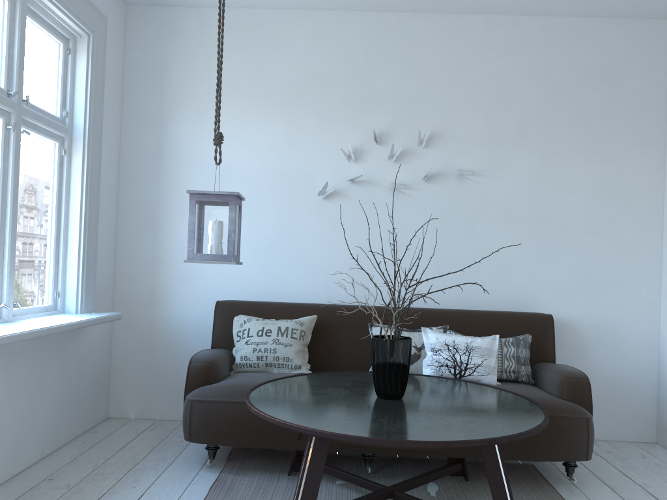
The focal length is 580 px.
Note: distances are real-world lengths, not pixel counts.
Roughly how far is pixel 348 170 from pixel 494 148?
98 centimetres

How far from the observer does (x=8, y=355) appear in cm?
273

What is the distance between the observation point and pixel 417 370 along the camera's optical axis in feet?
11.0

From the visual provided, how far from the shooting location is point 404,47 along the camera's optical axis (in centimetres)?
388

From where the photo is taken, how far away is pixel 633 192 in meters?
3.83

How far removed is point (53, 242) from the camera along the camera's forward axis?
3.22 m

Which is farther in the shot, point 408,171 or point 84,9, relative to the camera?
point 408,171

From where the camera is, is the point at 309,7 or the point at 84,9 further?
the point at 309,7

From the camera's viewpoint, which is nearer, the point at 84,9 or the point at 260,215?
the point at 84,9

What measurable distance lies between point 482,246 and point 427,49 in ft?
4.50

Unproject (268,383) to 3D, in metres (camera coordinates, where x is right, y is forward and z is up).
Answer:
(-0.31, 2.80, -0.59)

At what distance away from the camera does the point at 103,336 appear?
379 centimetres

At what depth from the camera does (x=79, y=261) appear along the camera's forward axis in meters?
3.31

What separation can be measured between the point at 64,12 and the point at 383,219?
2.20m

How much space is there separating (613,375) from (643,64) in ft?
6.81

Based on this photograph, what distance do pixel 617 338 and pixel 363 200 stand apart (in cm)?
191

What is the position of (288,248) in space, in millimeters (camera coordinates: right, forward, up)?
(-300, 3888, 82)

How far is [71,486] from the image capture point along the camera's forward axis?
2707 mm

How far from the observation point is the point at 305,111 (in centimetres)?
390

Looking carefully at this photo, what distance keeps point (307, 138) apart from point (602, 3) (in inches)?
81.2

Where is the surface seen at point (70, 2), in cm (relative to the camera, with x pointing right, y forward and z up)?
(-139, 305, 136)
